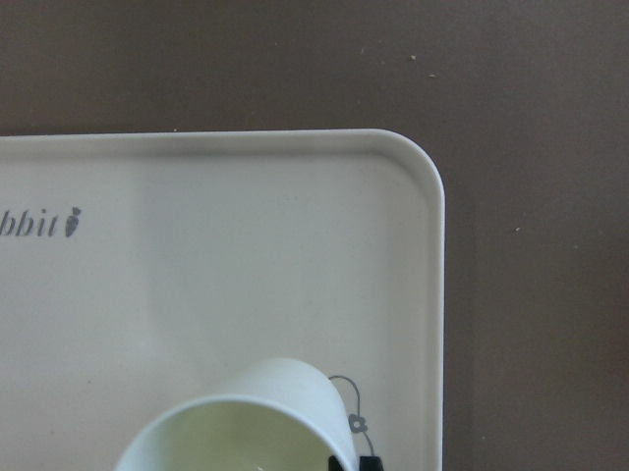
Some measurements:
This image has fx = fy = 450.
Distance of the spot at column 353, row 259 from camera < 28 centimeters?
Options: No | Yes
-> Yes
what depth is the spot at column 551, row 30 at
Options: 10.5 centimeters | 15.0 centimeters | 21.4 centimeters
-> 21.4 centimeters
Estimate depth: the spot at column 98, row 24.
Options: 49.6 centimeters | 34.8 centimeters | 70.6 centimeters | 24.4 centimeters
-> 24.4 centimeters
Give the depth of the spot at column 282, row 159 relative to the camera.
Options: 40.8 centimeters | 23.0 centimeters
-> 23.0 centimeters
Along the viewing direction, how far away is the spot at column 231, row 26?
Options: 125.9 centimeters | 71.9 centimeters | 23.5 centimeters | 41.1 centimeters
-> 23.5 centimeters
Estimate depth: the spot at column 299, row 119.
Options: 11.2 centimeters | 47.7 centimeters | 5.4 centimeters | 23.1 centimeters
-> 23.1 centimeters
